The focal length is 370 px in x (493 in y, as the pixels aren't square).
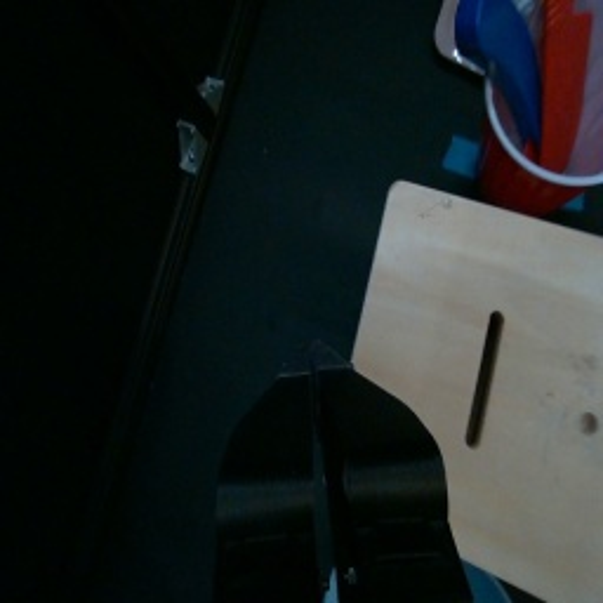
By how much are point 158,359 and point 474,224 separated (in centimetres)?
37.0

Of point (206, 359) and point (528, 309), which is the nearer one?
point (528, 309)

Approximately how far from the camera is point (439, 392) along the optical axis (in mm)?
230

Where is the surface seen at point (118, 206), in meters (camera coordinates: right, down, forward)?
(-0.190, -0.075, 0.380)

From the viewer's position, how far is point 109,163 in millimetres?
356

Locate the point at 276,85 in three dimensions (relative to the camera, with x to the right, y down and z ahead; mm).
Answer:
(-32, -207, 468)

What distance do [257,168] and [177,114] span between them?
0.103 meters

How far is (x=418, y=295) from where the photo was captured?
0.240m

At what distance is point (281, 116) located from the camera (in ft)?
1.507

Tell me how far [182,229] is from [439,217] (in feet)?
1.066

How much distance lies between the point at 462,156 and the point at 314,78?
0.630 feet

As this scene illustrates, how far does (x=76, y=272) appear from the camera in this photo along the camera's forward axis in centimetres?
35.1

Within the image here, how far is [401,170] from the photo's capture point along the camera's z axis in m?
0.413

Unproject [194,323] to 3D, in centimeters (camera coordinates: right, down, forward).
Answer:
(-13.0, 2.0, 44.4)

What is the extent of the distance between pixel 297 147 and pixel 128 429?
0.325 m

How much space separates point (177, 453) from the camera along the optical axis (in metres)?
0.426

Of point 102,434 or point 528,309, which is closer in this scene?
point 528,309

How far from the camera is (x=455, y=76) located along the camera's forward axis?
416mm

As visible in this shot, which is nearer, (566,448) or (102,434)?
(566,448)

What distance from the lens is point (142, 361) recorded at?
1.450ft

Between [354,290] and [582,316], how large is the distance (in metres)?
0.214
